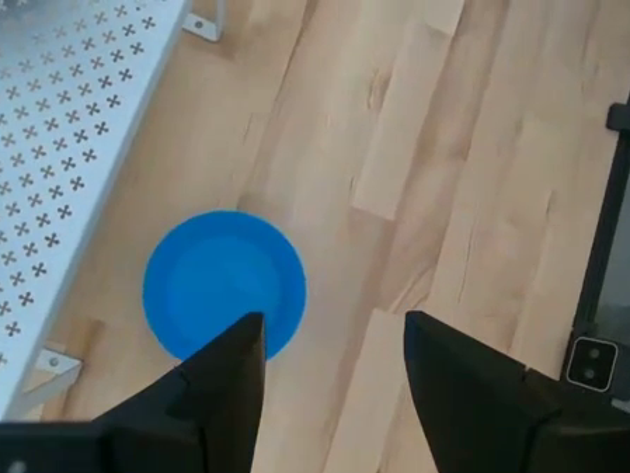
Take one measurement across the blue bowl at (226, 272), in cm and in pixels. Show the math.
True span: about 12.0 cm
Opposite edges: (143, 285), (304, 283)
Apparent span = sqrt((304 - 143)^2 + (285 - 283)^2) = 161 px
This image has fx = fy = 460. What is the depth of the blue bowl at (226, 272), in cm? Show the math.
Distance = focal length * true span / apparent span = 460 * 12.0 / 161 = 34.3 cm
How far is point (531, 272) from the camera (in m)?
0.43
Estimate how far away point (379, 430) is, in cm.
39.7
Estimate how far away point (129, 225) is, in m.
0.37
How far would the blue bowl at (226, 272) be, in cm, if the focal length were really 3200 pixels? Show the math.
Distance = focal length * true span / apparent span = 3200 * 12.0 / 161 = 238.5 cm
